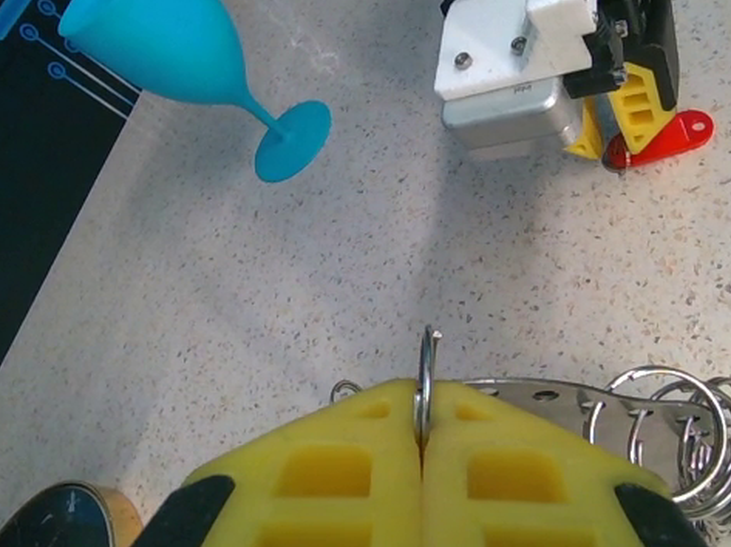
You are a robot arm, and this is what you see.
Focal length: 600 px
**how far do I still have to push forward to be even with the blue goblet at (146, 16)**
~27.1 cm

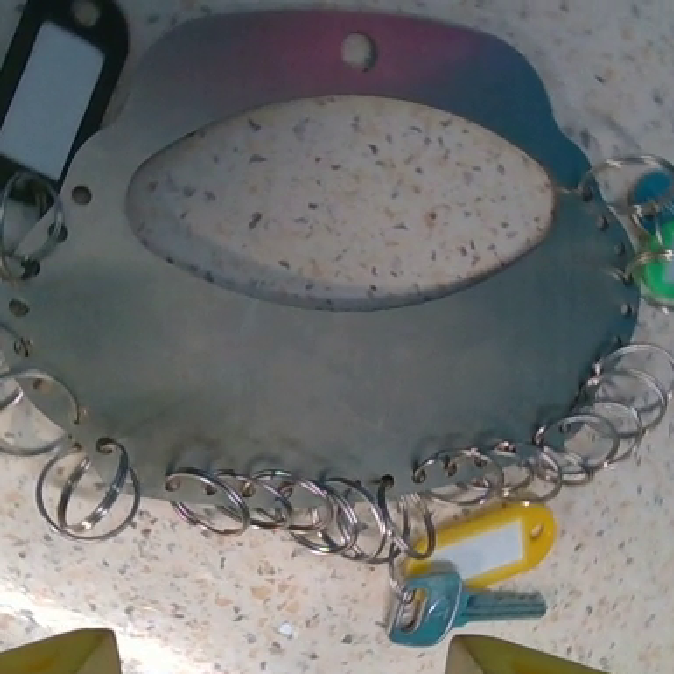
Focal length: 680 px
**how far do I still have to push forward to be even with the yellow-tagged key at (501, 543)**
~9.5 cm

